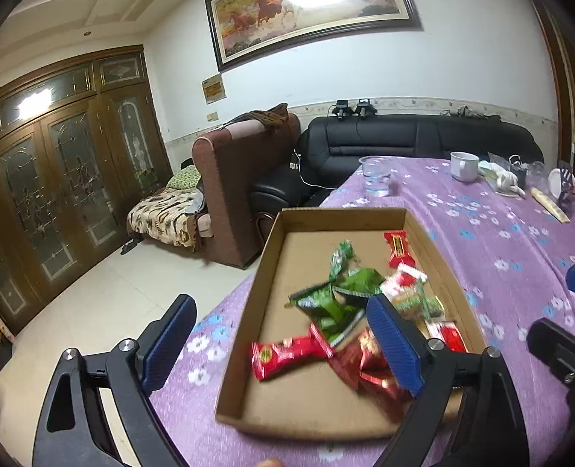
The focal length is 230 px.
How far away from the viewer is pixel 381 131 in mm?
1351

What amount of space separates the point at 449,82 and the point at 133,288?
2918mm

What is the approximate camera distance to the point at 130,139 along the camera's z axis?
7.631 ft

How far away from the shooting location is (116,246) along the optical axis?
7.598 ft

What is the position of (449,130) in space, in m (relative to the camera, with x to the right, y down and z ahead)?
(1.058, -0.659, 1.121)

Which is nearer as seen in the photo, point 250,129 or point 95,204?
point 250,129

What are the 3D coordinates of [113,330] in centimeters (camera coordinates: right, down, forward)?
(-119.7, 68.1, 116.3)

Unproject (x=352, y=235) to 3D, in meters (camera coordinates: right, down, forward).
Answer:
(0.097, 0.003, 0.337)

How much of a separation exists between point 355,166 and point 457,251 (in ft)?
4.170

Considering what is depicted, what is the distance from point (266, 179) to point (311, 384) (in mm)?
1363

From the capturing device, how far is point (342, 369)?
0.154 metres

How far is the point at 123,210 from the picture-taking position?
2400mm

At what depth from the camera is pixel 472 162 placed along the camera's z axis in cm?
42.3

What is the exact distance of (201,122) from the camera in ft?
7.796

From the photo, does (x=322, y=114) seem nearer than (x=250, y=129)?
No

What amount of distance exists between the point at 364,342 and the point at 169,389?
177 millimetres

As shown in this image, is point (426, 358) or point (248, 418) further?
point (248, 418)

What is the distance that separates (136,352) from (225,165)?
4.197 feet

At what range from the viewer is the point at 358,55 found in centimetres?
131.2

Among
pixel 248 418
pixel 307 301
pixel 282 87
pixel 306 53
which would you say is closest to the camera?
pixel 248 418

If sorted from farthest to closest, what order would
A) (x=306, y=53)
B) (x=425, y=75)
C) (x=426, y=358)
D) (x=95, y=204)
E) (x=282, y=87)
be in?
1. (x=95, y=204)
2. (x=282, y=87)
3. (x=306, y=53)
4. (x=425, y=75)
5. (x=426, y=358)

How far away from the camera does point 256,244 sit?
1.579m

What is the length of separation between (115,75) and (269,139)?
2.561 m
